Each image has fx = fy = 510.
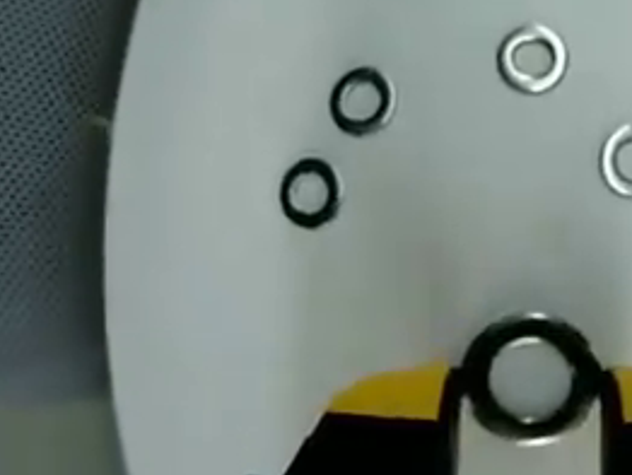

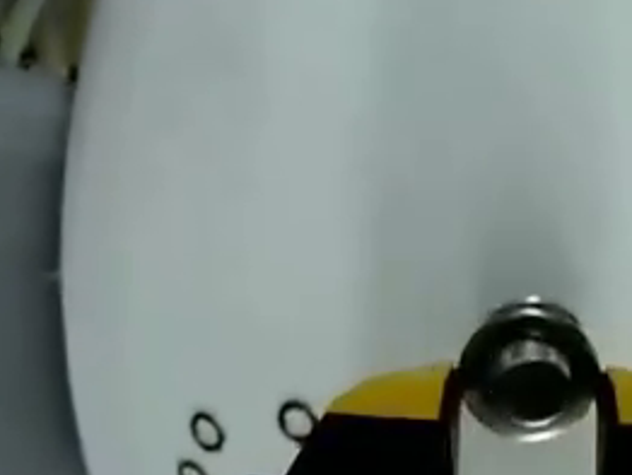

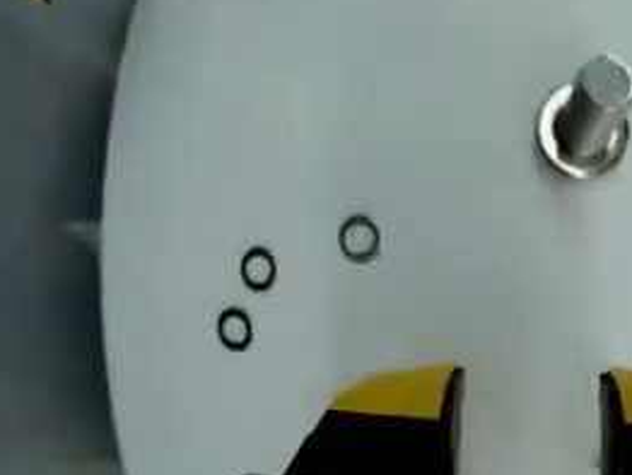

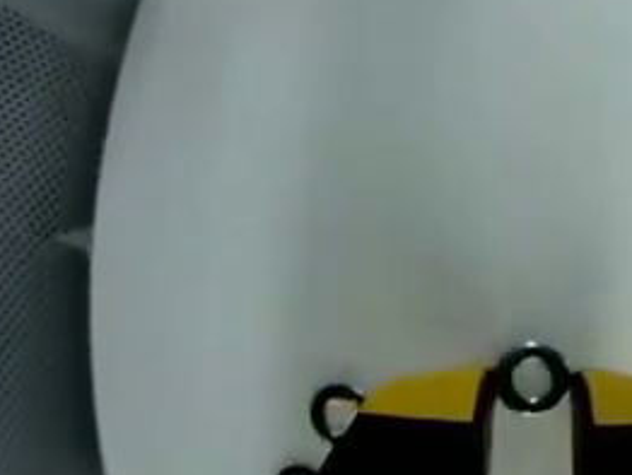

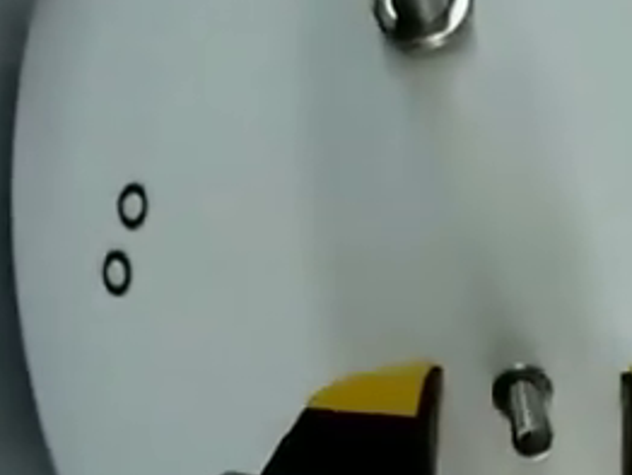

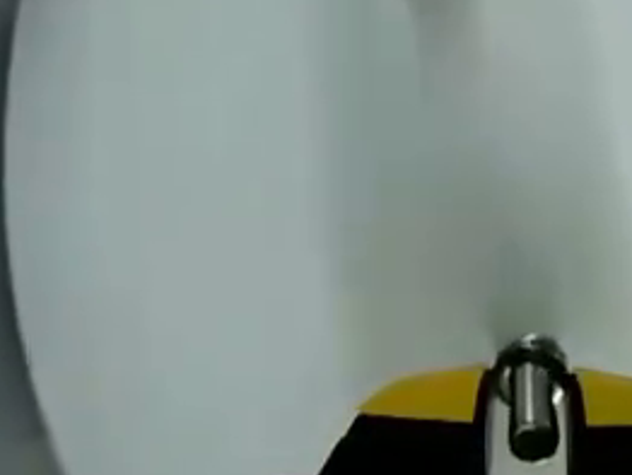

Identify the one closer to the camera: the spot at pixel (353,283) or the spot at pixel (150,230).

the spot at pixel (353,283)

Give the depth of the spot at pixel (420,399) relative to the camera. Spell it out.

nine centimetres

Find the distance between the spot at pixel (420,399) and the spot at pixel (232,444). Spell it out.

eleven centimetres

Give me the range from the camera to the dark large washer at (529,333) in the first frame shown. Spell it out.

twelve centimetres

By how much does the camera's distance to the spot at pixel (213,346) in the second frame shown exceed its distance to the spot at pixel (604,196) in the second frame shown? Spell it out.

six centimetres

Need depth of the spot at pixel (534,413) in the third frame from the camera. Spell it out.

eighteen centimetres

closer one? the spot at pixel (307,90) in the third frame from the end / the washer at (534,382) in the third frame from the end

the washer at (534,382) in the third frame from the end

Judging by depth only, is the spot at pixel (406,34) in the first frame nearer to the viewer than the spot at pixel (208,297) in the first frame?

yes

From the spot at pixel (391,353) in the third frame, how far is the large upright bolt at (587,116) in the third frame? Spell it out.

twelve centimetres

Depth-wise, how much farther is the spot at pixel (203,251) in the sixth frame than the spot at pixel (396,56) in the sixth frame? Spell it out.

three centimetres

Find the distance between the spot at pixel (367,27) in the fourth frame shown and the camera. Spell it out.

fifteen centimetres

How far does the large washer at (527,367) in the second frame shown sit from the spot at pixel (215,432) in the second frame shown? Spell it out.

fifteen centimetres

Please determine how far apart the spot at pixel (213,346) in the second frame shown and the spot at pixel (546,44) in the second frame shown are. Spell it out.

eighteen centimetres

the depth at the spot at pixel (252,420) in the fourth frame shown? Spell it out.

fourteen centimetres

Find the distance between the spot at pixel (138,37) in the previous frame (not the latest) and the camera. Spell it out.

twenty-three centimetres

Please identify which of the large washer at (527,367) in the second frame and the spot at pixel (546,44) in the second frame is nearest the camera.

the large washer at (527,367) in the second frame

